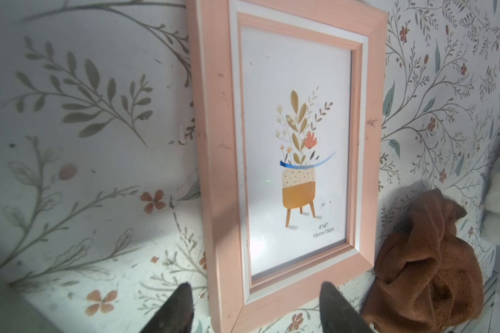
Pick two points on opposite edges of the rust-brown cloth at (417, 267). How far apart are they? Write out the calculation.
Actual span: about 11.8 cm
Edges: (383, 243), (480, 311)
Span in the image = sqrt((480 - 383)^2 + (311 - 243)^2) = 118 px
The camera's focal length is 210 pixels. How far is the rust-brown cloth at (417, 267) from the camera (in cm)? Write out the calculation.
Depth = focal length * actual span / span in the image = 210 * 11.8 / 118 = 21.0 cm
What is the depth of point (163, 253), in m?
0.121
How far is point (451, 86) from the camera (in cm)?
25.7
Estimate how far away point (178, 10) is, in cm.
10.9
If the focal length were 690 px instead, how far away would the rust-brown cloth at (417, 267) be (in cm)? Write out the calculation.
Depth = focal length * actual span / span in the image = 690 * 11.8 / 118 = 69.0 cm
